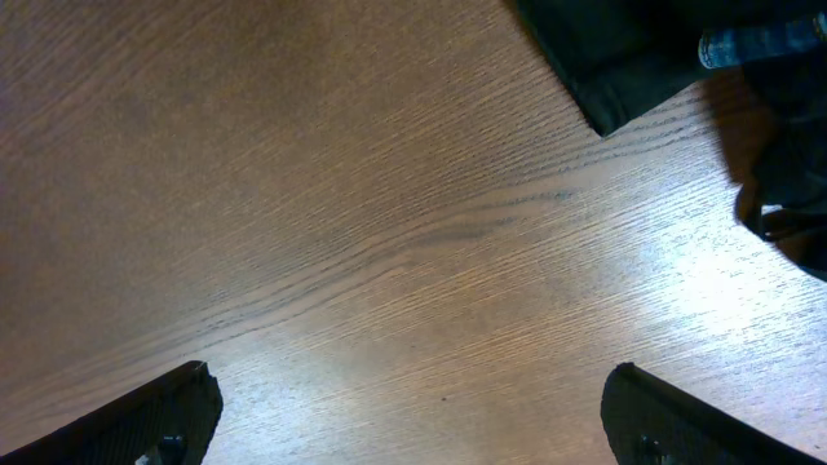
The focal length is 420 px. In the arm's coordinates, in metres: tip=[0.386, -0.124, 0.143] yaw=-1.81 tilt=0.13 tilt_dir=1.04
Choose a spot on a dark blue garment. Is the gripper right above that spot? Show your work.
Dark blue garment: at (730, 47)
Going straight down, the gripper lands at: (445, 190)
Offset right in the image ≈ 0.103 m
Offset up in the image ≈ 0.073 m
Image right, in the arm's axes = (cos(yaw), sin(yaw)) = (cos(-1.81), sin(-1.81)) = (-0.237, -0.972)
Image up, in the arm's axes = (-sin(yaw), cos(yaw)) = (0.972, -0.237)
Move = offset right × image right + offset up × image up = 0.103 × (-0.237, -0.972) + 0.073 × (0.972, -0.237) = (0.047, -0.117) m
Goal = tip + move = (0.386, -0.124) + (0.047, -0.117) = (0.433, -0.241) m
Distance to move = √(0.047² + (-0.117)²) = 0.126 m
Lined up (within 0.02 m)? 0.126 ≥ 0.02, so no
